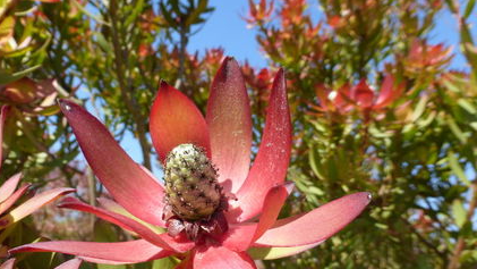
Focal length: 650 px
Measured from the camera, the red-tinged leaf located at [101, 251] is 7.0 inches away.
